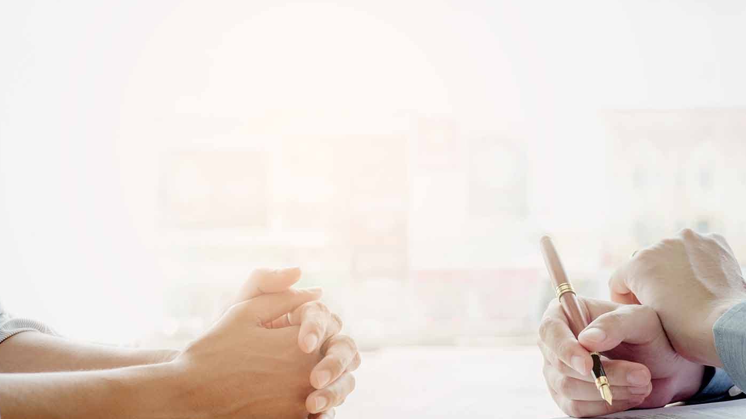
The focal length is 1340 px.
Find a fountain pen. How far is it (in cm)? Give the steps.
Position in the image: (572, 309)
Edges: (542, 238), (609, 404)
Size in pixels = sqrt((609 - 542)**2 + (404 - 238)**2) = 179 px
True size ~ 15.3 cm
Distance from the camera = focal length * true size / size in pixels = 1340 * 15.3 / 179 = 114.5 cm
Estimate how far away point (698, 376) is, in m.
1.15
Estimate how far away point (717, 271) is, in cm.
111.9
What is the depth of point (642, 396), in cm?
110.3
